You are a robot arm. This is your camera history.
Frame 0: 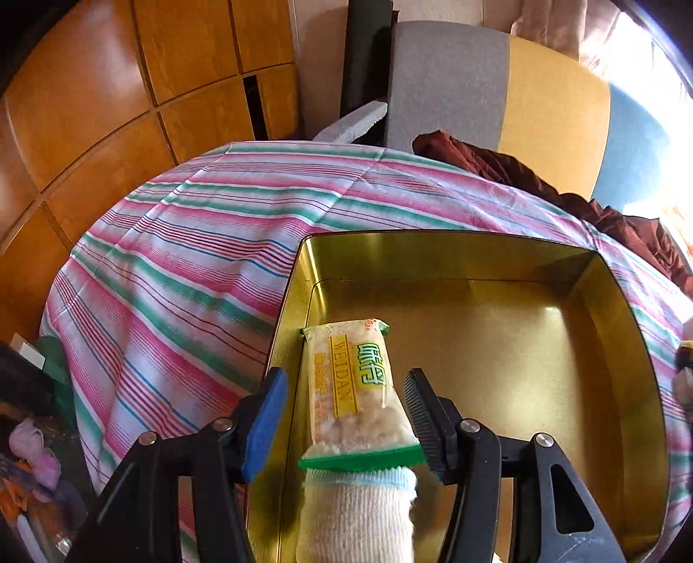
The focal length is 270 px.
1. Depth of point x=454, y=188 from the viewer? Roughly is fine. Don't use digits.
twelve inches
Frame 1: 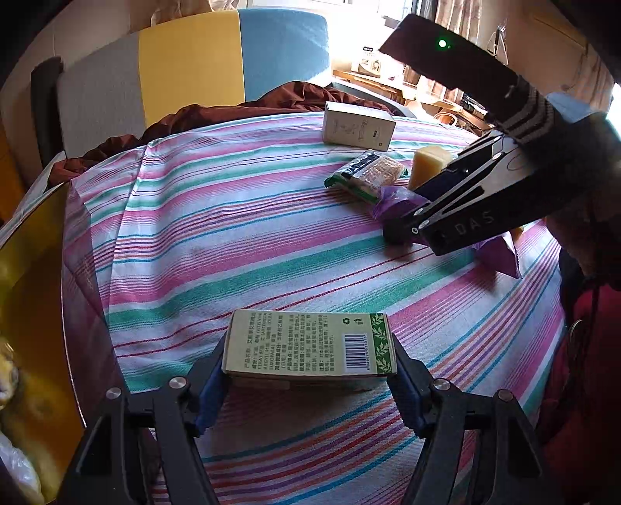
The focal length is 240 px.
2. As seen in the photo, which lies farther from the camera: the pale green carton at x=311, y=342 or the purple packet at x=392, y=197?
the purple packet
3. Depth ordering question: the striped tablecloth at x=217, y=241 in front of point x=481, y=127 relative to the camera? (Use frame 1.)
yep
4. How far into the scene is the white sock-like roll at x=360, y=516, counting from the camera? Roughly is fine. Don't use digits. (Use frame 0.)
four inches
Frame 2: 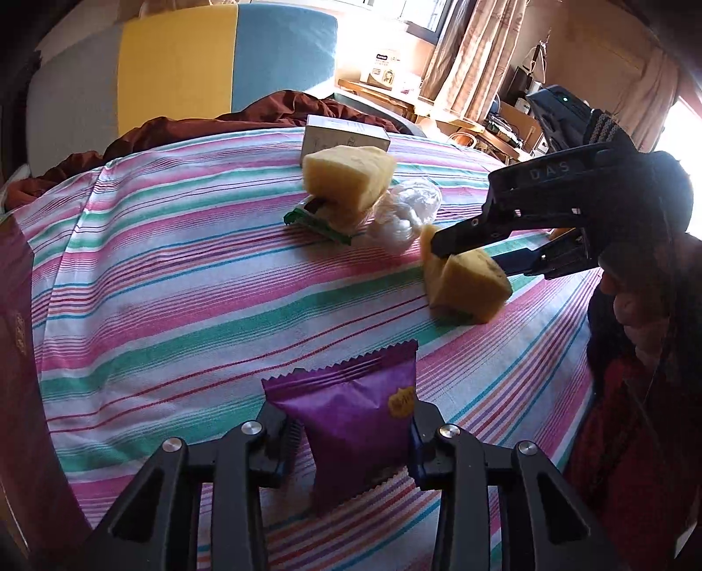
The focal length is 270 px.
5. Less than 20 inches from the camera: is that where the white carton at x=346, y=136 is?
yep
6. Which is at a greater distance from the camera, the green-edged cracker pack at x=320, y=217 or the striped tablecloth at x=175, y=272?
the green-edged cracker pack
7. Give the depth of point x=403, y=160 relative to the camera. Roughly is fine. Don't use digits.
fifteen inches
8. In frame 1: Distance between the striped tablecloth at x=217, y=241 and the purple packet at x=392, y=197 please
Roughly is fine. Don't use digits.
six inches
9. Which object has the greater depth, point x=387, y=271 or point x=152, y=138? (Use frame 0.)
point x=152, y=138
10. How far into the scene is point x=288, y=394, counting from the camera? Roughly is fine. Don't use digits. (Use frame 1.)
four inches
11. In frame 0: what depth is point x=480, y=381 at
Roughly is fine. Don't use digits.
seven inches
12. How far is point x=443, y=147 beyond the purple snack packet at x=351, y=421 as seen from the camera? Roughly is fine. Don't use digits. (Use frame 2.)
sixteen inches
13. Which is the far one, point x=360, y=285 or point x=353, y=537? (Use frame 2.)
point x=360, y=285
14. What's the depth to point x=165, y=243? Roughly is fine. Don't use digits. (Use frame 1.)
seven inches
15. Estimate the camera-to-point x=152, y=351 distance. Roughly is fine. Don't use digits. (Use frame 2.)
five inches
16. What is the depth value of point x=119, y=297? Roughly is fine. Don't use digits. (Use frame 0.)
nine inches
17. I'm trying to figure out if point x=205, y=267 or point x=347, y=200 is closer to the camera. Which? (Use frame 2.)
point x=205, y=267
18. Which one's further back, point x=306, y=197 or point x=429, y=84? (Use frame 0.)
point x=429, y=84
